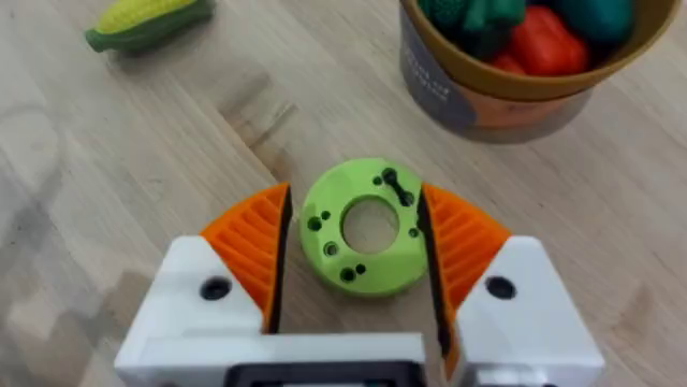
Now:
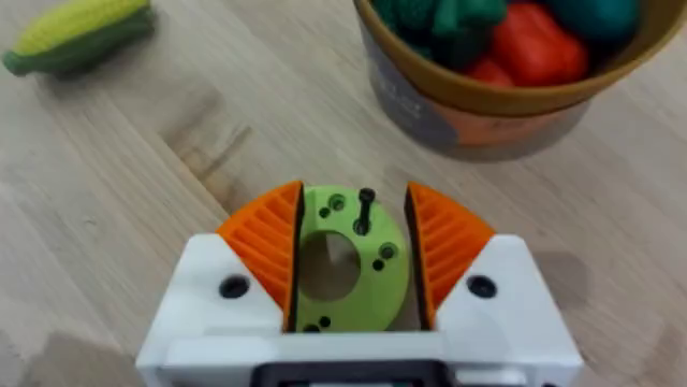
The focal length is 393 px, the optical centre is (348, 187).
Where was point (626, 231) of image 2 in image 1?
[614, 207]
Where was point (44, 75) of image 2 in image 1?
[115, 52]
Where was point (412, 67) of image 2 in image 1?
[448, 57]
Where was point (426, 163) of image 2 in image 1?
[446, 143]
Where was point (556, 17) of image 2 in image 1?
[564, 22]
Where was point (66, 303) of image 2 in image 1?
[136, 247]
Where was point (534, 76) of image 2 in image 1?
[544, 68]
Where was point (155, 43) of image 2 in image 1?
[212, 28]
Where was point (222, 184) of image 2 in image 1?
[271, 153]
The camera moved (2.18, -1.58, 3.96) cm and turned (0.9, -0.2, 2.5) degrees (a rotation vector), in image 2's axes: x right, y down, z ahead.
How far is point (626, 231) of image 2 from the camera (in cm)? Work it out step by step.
In image 1: (614, 207)
Lens distortion: small
With the camera's turn undone = (614, 207) rotated by (-0.9, 0.2, -2.5) degrees = (617, 202)
Shift in y = 202 − 231 = -29 px
Pixels from centre = 202 − 187 = 15 px
Depth = (focal length × move down − pixels from centre × move ahead) / shift = (393 × (-1.58) − 15 × 3.96) / (-29) = (-620.94 − 59.4) / (-29) = -680.34 / (-29) = 23.5 cm
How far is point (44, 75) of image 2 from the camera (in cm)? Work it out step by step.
In image 1: (115, 52)
Lens distortion: small
With the camera's turn undone = (115, 52) rotated by (-0.9, 0.2, -2.5) degrees = (113, 69)
Shift in x = 113 − 44 = 69 px
Pixels from centre = 113 − 348 = -235 px
Depth = (focal length × move right − pixels from centre × move ahead) / shift = (393 × 2.18 − (-235) × 3.96) / 69 = (856.74 − (-930.6)) / 69 = 1787.34 / 69 = 25.9 cm
